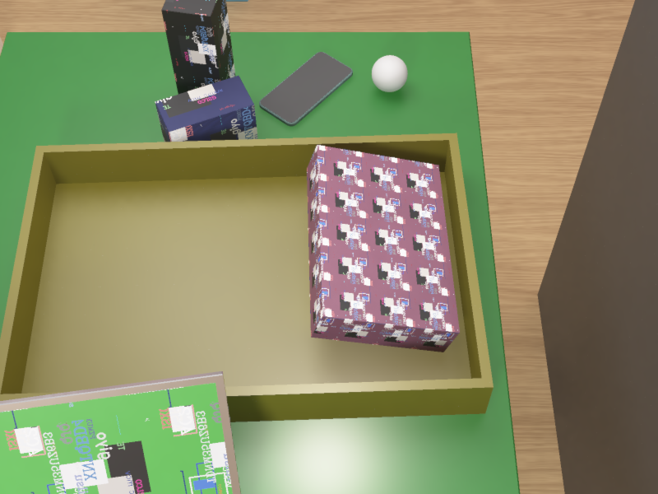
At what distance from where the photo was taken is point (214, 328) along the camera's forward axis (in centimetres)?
125.7

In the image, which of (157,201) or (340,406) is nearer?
(340,406)

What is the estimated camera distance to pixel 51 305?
127.8 centimetres

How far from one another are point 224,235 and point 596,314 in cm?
78.3

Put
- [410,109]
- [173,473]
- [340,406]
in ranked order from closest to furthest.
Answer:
[173,473], [340,406], [410,109]

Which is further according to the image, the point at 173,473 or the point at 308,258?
the point at 308,258

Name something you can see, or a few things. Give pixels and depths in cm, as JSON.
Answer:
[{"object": "ball", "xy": [389, 73], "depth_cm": 145.5}]

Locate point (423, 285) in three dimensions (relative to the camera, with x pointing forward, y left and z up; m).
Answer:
(1.217, -0.122, -0.049)

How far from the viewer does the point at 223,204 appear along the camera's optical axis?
1373 mm

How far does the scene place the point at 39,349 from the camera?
48.84 inches

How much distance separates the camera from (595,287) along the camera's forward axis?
5.788 feet

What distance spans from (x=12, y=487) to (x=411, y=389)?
46.3cm

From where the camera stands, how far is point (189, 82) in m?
1.414

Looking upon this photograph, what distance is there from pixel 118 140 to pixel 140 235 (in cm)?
18.8

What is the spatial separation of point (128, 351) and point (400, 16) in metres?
1.870

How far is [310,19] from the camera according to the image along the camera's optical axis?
283.8 cm

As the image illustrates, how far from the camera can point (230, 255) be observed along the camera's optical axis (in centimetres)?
132.2

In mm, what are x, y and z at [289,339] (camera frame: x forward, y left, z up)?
(1246, 53, -122)
